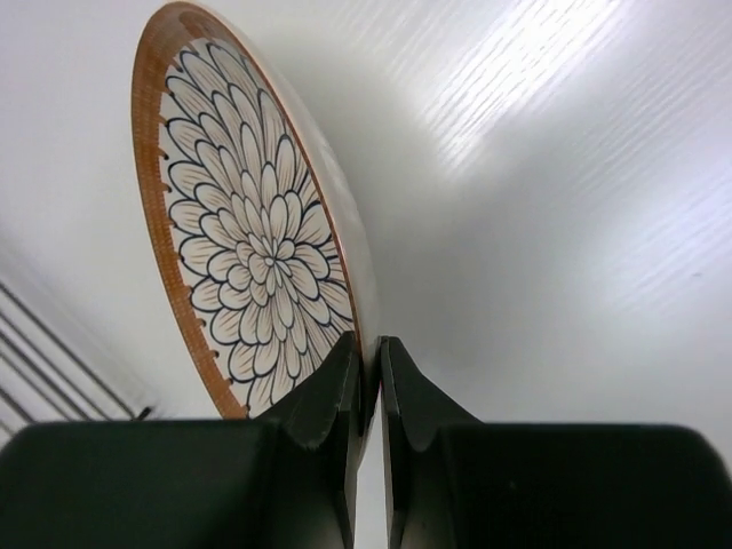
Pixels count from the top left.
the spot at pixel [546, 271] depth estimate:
21.9 cm.
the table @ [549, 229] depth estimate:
21.3 cm.
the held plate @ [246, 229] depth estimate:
20.4 cm.
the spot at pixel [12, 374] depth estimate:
35.0 cm.
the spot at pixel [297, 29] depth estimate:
21.5 cm.
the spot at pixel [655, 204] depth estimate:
19.8 cm.
